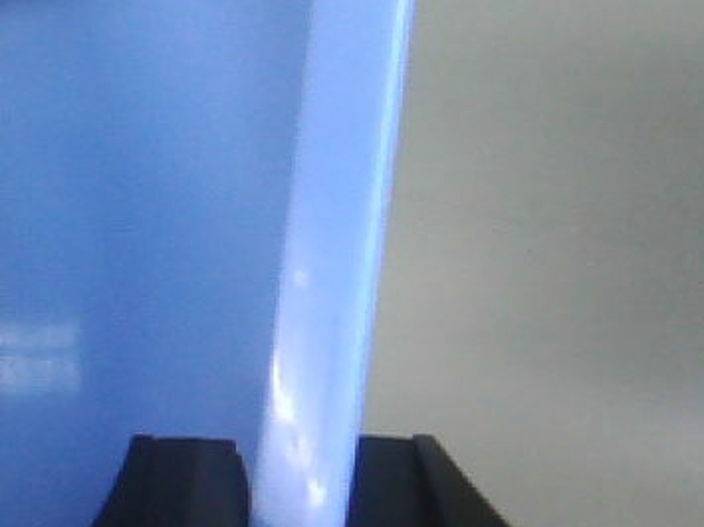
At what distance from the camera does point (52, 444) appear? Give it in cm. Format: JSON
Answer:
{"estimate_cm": 18.5}
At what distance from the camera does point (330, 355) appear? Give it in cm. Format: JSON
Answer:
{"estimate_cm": 10.7}
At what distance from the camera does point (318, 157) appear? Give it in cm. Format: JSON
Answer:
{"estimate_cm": 11.2}
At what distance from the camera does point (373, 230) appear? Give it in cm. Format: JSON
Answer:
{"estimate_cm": 10.9}
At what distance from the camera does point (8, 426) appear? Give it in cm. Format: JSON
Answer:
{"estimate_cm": 18.6}
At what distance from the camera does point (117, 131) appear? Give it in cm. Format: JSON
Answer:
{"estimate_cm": 19.0}
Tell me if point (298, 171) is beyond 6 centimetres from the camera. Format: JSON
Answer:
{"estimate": true}
